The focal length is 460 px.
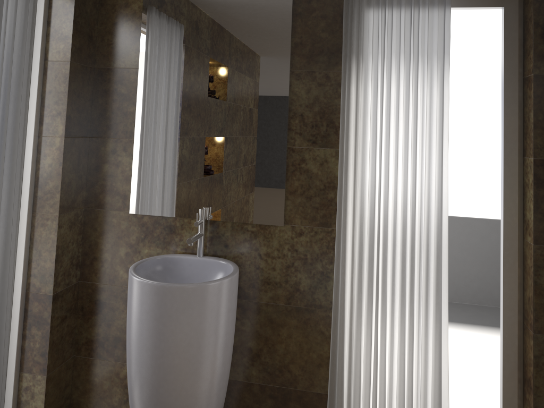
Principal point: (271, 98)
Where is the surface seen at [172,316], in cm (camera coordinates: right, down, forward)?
(-37, 82, 172)

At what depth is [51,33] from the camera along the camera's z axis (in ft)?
7.20

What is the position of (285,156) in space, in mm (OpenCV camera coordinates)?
(63, 269, 2127)

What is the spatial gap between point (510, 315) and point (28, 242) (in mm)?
2183

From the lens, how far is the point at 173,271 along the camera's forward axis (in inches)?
83.2

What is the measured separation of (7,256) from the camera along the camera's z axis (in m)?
1.74

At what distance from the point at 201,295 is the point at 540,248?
4.57 ft

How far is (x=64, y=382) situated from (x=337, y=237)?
58.4 inches

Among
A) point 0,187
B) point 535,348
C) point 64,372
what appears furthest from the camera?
point 64,372

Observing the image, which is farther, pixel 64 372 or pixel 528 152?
pixel 64 372

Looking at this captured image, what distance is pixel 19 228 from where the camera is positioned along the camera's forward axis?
83.1 inches

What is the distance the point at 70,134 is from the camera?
2.18 metres

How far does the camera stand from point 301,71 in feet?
7.07

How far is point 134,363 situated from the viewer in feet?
5.83

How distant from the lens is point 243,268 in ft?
6.99

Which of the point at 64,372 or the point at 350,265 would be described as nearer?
the point at 350,265

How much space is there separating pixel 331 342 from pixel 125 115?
56.3 inches

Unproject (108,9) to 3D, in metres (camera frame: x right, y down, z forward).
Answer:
(-0.84, -0.46, 2.37)

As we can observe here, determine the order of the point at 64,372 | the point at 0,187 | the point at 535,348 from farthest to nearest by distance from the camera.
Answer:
the point at 64,372
the point at 535,348
the point at 0,187

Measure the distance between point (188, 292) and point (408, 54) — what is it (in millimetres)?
1339

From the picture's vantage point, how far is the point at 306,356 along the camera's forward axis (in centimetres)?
204

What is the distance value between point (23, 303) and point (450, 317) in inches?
133

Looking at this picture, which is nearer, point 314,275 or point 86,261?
point 314,275
